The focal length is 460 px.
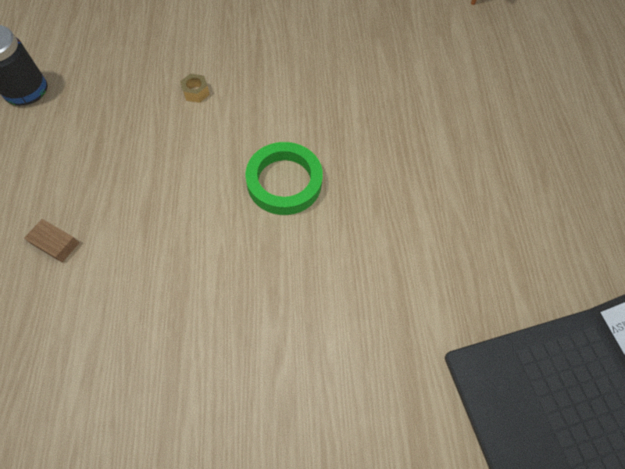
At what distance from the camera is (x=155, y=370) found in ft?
1.789

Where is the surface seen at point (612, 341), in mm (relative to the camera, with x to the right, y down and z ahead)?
(371, 133, 566)

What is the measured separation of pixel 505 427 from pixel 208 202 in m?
0.469

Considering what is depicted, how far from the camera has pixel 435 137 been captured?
712 mm

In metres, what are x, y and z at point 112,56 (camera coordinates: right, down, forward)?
(-0.333, -0.295, 0.760)

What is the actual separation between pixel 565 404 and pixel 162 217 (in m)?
0.559

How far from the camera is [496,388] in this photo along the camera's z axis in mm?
539

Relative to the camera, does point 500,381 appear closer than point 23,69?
Yes

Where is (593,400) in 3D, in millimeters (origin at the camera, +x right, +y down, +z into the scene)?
(329, 195, 537)

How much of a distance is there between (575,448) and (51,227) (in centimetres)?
68.8

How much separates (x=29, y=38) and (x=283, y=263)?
1.951 ft

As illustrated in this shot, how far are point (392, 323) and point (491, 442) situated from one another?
6.68 inches

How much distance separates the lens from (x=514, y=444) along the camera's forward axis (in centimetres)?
51.4

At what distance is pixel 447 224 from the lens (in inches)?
25.43

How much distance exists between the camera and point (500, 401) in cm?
53.3

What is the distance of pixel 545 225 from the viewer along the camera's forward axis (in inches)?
25.64

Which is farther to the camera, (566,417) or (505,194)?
(505,194)

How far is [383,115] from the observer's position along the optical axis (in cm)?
72.7

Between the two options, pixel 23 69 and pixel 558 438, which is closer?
pixel 558 438

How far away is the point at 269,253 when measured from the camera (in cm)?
61.6

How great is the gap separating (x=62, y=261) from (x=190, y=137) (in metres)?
0.250
